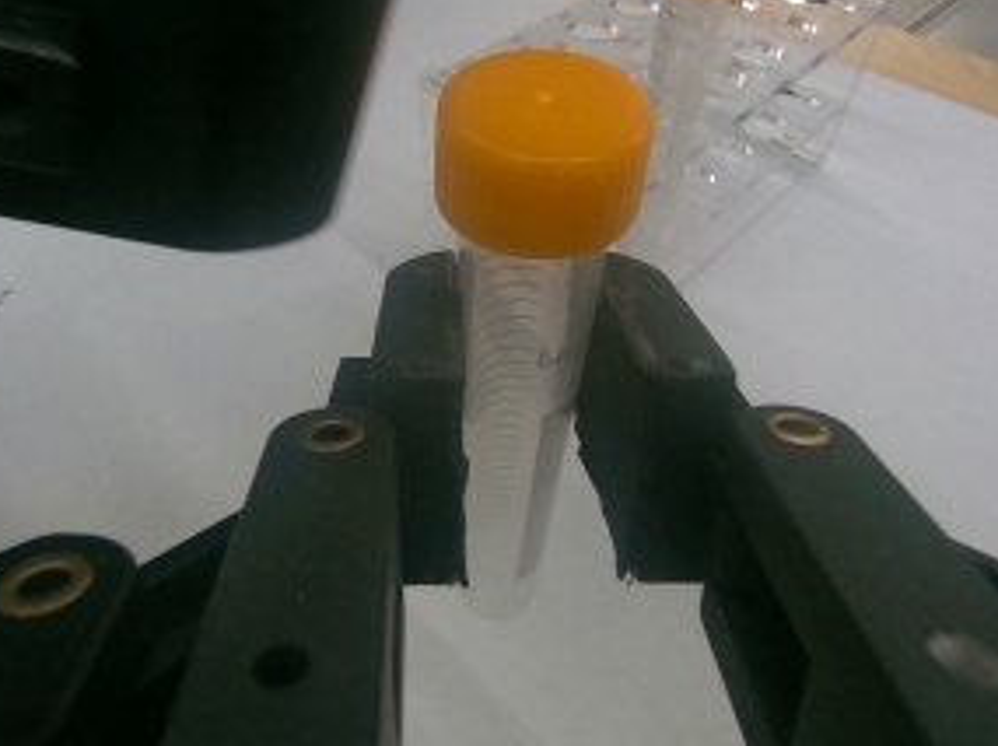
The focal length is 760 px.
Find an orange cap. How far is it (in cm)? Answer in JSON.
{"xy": [544, 124], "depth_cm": 6.3}
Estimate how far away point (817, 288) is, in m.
0.269
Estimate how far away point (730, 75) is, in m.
0.235
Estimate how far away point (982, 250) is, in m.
0.283
